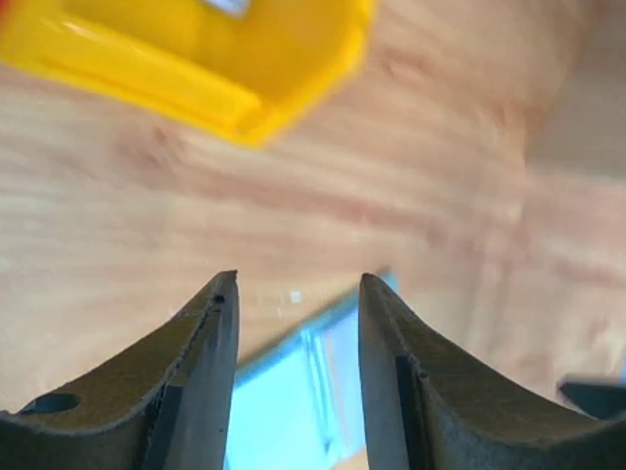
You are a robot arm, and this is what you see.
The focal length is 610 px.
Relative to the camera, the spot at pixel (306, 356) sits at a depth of 354 millimeters.
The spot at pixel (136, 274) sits 279 millimeters from the camera.
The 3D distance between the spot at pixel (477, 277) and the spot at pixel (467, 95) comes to 144 millimeters.
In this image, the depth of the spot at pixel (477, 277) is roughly 483 millimeters.
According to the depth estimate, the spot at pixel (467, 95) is 427 millimeters from the camera.
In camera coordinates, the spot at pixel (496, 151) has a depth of 468 millimeters.
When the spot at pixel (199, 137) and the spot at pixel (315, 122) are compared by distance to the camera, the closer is the spot at pixel (199, 137).
